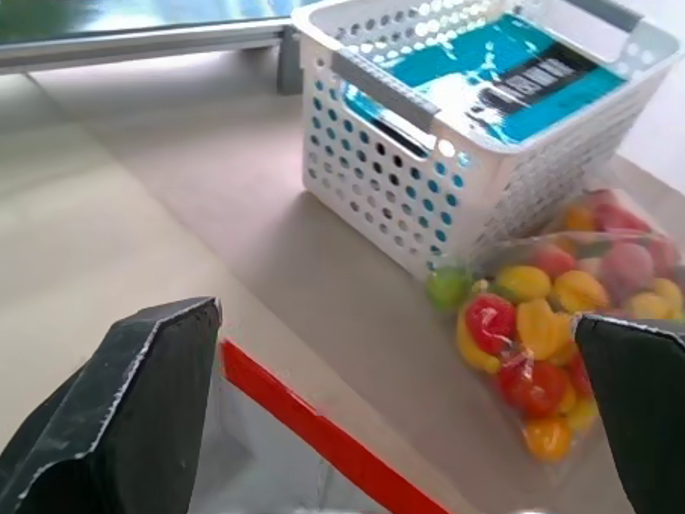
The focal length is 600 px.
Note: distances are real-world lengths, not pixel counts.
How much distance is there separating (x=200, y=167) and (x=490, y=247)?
9.07 inches

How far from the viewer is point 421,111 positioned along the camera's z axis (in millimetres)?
323

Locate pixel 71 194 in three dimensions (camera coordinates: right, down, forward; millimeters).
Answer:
(-188, -43, 423)

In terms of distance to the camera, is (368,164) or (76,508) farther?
(368,164)

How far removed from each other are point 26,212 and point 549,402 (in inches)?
13.82

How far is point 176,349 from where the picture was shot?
7.9 cm

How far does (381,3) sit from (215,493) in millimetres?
332

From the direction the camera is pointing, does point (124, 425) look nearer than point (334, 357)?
Yes

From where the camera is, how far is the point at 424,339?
373 millimetres

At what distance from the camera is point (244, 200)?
17.63 inches

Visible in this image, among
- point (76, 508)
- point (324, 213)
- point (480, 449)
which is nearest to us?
point (76, 508)

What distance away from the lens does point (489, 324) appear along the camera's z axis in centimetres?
34.2

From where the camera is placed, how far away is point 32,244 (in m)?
0.38

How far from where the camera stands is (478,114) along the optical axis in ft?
1.34

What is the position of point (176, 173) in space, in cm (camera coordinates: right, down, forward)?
(-12.5, -6.3, 45.9)

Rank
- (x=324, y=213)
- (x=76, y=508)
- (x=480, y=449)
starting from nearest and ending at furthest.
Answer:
(x=76, y=508), (x=480, y=449), (x=324, y=213)

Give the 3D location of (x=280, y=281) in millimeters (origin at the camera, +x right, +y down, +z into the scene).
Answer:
(-40, 17, 390)

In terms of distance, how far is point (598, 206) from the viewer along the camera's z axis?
0.44 meters

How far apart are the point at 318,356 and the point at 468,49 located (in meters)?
0.28

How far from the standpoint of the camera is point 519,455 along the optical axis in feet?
1.05

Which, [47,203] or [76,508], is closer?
[76,508]

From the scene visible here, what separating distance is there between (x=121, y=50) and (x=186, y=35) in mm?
52

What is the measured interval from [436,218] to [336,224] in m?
0.10
